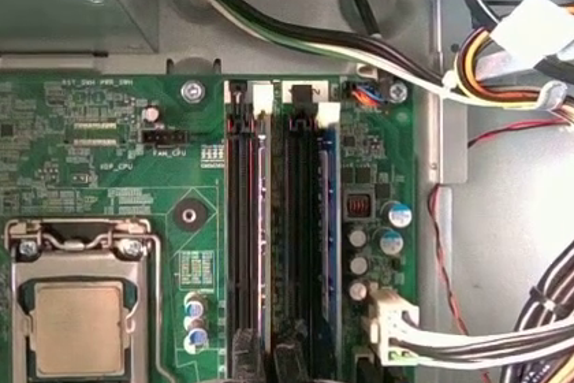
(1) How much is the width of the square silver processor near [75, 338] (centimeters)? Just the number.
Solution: 3.1
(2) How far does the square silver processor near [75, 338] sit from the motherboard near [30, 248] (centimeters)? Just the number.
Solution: 3.5
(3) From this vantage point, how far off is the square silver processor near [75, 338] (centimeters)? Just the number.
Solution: 18.5
